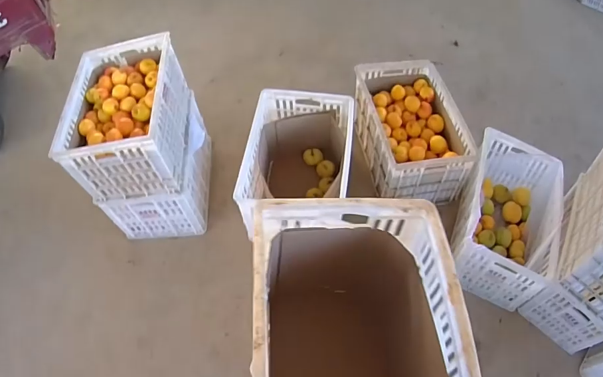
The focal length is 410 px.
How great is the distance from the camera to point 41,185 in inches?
64.84

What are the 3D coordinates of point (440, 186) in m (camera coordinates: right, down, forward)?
(0.516, -0.021, 1.438)

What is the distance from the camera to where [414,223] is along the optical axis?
80.7cm

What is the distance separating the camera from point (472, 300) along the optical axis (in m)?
1.383

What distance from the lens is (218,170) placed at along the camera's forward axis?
1.599 m

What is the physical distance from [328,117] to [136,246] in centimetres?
88.7

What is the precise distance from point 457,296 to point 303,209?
309 mm

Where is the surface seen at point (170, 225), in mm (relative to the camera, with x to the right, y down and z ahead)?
(-482, 135, 1441)

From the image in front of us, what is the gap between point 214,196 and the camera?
156.2 cm

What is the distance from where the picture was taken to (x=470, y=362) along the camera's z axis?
0.541 metres

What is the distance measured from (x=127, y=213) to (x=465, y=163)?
1213mm

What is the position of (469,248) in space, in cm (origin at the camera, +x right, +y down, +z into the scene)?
(53.3, 16.0, 118.3)

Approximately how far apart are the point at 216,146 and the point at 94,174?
60.6 cm

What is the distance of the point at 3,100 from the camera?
171.6 centimetres

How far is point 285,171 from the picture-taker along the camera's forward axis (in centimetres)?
164.3

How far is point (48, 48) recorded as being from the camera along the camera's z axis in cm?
147.3
